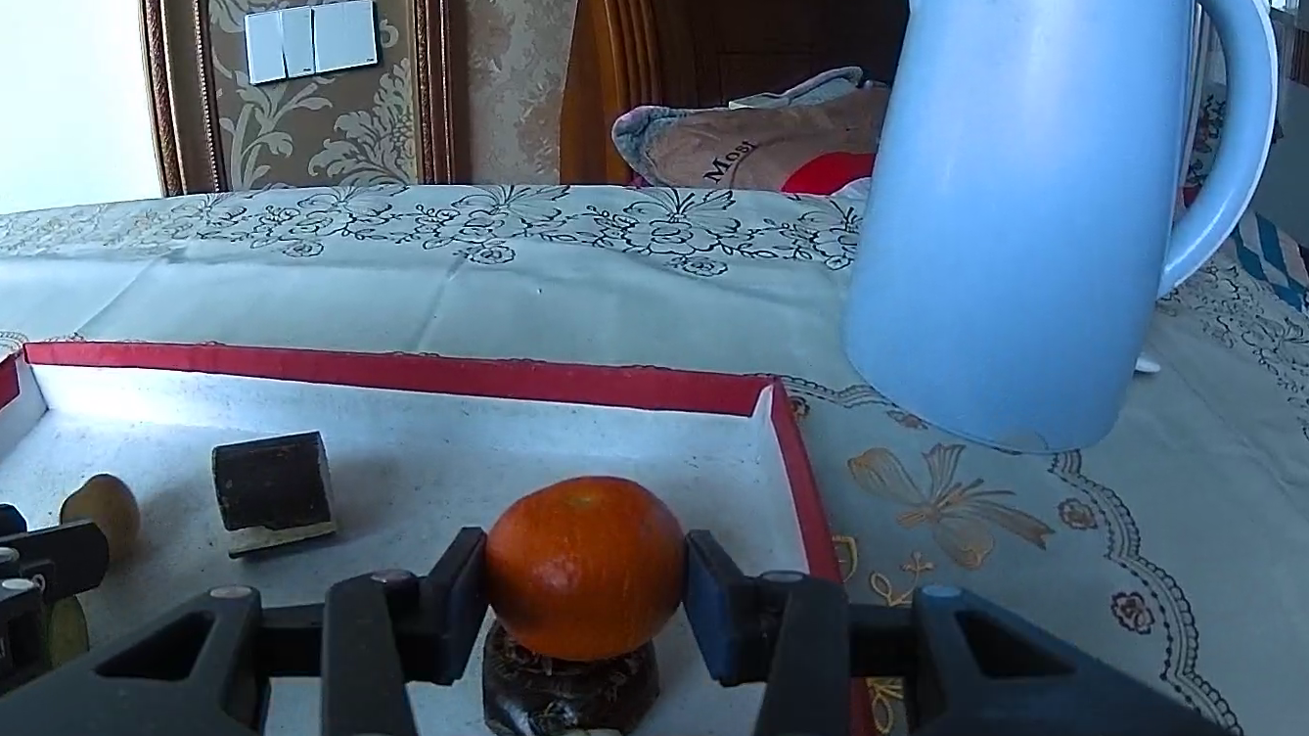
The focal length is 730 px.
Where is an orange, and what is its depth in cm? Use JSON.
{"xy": [582, 557], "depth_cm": 12.4}
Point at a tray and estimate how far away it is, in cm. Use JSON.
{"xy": [435, 441], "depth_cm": 25.4}
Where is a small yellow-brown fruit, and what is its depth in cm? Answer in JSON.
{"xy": [104, 499], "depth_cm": 19.0}
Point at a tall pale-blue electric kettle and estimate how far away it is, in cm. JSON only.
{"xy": [1022, 243], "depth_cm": 24.0}
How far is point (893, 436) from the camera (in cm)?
26.8
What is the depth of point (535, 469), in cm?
24.7
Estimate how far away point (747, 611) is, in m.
0.10
